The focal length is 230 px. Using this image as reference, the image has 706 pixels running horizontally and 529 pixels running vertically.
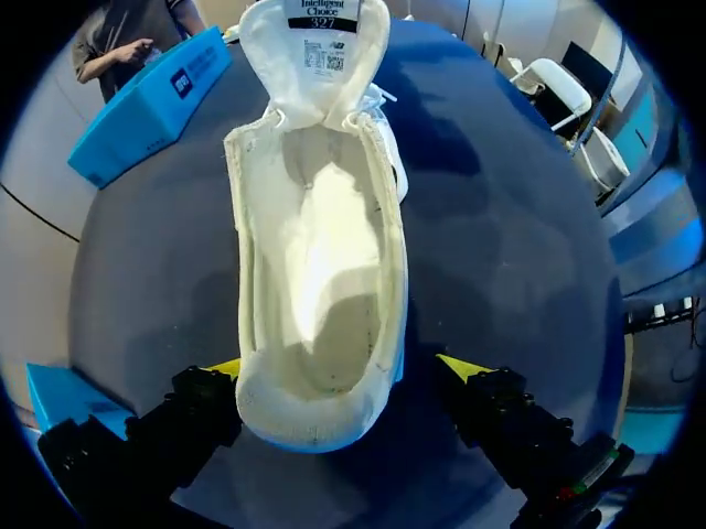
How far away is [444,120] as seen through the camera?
0.759 feet

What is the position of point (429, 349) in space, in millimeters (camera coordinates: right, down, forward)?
(59, 60, 161)

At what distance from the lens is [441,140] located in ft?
0.722

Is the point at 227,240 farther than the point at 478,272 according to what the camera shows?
Yes

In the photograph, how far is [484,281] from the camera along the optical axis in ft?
0.566

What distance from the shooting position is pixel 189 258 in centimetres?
19.6

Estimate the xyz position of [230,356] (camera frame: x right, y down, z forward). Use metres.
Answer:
(-0.101, 0.072, 0.167)

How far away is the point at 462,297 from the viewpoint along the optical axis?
0.559ft

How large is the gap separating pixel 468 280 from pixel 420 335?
6.0 centimetres

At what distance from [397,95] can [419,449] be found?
1.307 feet

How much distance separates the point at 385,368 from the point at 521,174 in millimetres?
271

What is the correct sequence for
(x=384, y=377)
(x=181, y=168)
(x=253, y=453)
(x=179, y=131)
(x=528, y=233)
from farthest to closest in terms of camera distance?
(x=179, y=131) > (x=181, y=168) > (x=528, y=233) > (x=253, y=453) > (x=384, y=377)

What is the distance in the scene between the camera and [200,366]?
164mm

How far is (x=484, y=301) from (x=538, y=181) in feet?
0.600

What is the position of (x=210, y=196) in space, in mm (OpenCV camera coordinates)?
(-156, -82, 216)

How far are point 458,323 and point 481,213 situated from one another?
0.106 metres

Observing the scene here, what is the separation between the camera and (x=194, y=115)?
11.18 inches

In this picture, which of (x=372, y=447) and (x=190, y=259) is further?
(x=190, y=259)

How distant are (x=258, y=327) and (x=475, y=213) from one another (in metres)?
0.200

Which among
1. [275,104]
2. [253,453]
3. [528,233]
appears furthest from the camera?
[528,233]

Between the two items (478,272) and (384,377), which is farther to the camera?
(478,272)

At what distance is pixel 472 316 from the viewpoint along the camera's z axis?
16.5cm

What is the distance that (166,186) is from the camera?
0.232m
